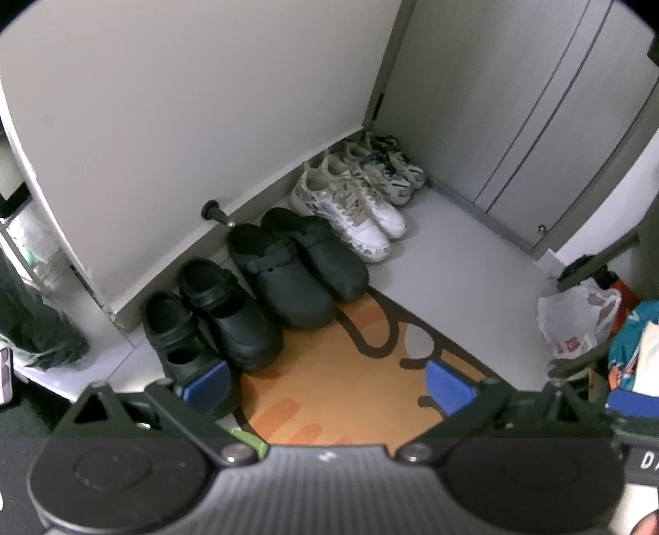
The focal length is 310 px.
> Is the wall near (165, 103) nearer the camera than the orange mat near (350, 391), or is it the reverse?
the wall
> What depth does the camera see pixel (297, 355) at?
0.543 meters
> Tell me how far into the scene pixel (402, 200) sits, measured from the camera.
0.795 meters
> At what distance from the camera does pixel (245, 67) appear?
0.371 meters
> Distance from camera to pixel (455, 147) minus distance to pixel (518, 87): what is it?
0.245 meters
> Estimate the distance between the camera and pixel (310, 303).
0.539 meters
> Give me the depth of pixel (427, 210).
0.853 meters
